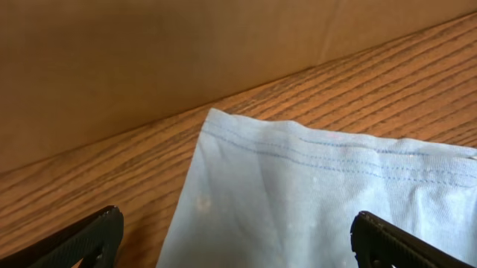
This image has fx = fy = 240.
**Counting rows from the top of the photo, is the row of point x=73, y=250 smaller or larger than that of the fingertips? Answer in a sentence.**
The row number is larger for point x=73, y=250.

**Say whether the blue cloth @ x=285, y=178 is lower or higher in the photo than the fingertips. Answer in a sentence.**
In the photo, the blue cloth @ x=285, y=178 appears higher than the fingertips.

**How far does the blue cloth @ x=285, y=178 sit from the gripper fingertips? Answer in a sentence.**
Distance from the claw tips to the blue cloth @ x=285, y=178 is estimated at 61 millimetres.

